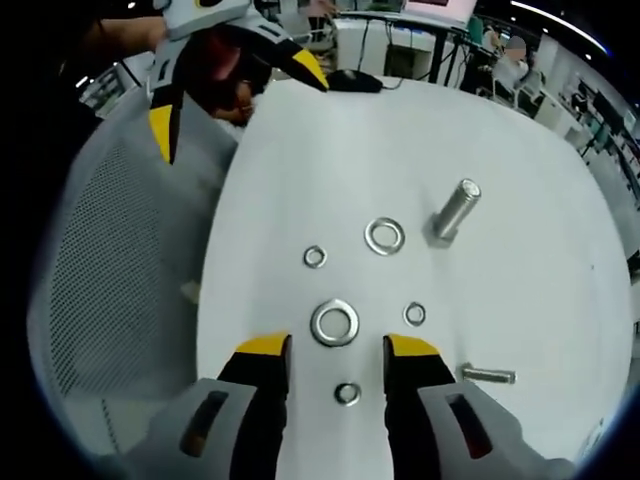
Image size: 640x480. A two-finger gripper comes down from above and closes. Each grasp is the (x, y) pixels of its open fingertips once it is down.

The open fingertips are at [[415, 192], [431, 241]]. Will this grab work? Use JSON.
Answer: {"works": false, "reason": "misses"}

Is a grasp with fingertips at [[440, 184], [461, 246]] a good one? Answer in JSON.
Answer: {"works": true}

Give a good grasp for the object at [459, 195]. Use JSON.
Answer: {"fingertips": [[434, 196], [473, 229]]}

